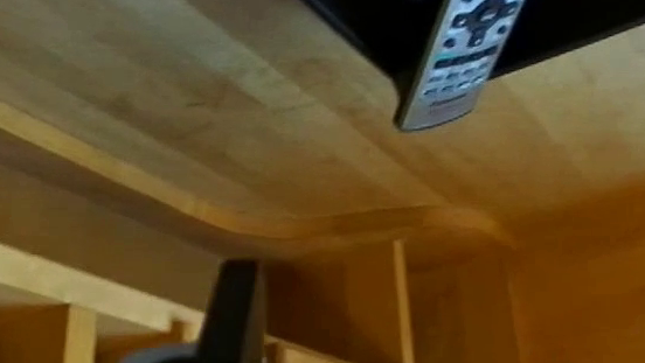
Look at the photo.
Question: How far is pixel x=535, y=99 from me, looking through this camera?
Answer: 58.5 centimetres.

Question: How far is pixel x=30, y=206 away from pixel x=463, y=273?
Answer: 41.7 centimetres.

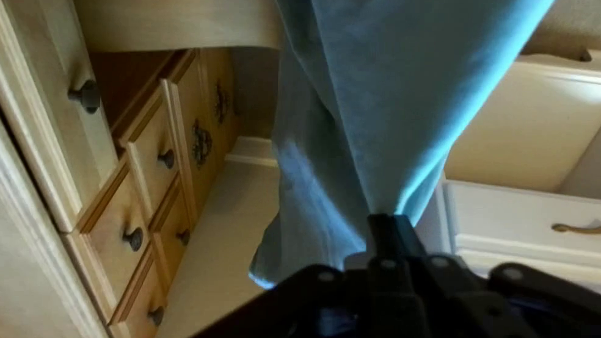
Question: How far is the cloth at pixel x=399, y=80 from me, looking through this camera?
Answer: 15.0 centimetres.

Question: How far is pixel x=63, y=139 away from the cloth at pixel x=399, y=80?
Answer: 36.9 centimetres.

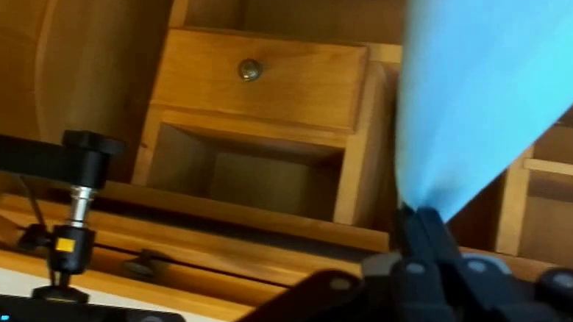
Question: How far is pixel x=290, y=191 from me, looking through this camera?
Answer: 61.8 centimetres.

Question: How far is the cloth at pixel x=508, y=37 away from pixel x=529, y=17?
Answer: 0.7 centimetres.

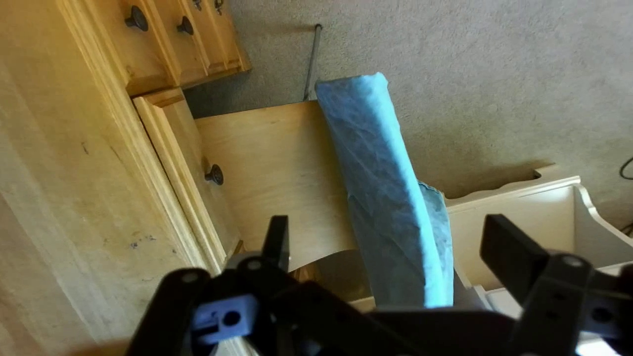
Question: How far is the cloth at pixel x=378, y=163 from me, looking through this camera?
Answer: 41.3 centimetres.

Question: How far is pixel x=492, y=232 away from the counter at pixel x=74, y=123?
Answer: 42.8 centimetres.

